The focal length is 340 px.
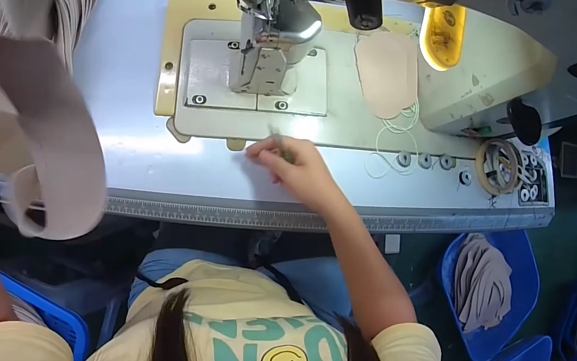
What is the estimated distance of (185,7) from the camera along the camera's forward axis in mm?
443

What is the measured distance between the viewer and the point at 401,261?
119.7cm

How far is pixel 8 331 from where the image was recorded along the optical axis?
191 mm

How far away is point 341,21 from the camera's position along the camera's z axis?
0.475m

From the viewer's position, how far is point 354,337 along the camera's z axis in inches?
11.72

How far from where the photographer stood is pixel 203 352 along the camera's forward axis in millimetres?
232

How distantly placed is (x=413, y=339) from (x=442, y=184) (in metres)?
0.249

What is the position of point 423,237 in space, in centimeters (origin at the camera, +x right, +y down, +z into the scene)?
(52.2, 21.7, 118.1)

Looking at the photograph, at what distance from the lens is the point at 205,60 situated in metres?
0.431

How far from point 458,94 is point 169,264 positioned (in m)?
0.505

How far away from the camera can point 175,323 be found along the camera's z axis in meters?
0.249

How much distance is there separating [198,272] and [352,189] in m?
0.258

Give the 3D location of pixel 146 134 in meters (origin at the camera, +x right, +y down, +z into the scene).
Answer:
(-0.193, -0.062, 0.424)

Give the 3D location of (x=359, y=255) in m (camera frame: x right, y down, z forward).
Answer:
(0.088, 0.089, 0.388)

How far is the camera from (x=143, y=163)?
0.418 metres

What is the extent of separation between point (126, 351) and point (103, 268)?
1.031 metres

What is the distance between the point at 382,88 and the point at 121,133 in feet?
1.269
